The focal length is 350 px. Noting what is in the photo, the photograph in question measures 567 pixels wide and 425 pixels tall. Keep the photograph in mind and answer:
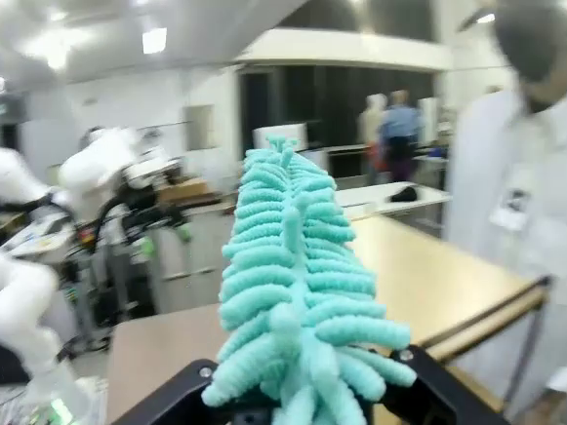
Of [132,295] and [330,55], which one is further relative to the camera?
[330,55]

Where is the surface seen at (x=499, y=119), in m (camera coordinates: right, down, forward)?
(0.410, -0.179, 0.565)

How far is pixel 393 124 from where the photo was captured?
439.8cm

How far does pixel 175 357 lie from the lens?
0.79 meters

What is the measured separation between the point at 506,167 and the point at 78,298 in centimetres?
246.5

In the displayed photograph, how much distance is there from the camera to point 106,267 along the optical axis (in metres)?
2.12

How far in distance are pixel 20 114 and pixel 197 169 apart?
336.6 cm

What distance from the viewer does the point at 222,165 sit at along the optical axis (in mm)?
6227

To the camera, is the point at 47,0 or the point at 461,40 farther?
the point at 461,40

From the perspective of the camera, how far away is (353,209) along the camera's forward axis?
6.487ft

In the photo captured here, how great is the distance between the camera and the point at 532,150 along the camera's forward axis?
0.48 metres

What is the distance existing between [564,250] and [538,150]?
170 millimetres

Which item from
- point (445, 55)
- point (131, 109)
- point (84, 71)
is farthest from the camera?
point (445, 55)

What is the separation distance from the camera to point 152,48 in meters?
4.38

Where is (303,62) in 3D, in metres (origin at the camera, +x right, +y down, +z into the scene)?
(0.361, -2.795, 6.143)

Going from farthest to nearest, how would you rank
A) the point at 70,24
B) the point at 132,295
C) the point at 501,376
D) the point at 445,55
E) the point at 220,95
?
the point at 445,55
the point at 220,95
the point at 70,24
the point at 132,295
the point at 501,376

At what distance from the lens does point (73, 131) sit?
5.02 metres

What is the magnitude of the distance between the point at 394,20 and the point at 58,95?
20.892 feet

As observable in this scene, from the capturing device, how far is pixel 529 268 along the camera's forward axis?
1.582ft

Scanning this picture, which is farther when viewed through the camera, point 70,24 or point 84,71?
point 84,71

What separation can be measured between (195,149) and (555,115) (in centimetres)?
597.5

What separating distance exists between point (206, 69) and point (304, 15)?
2082 millimetres

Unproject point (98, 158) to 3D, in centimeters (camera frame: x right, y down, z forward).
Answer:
(-40.1, -11.9, 68.2)
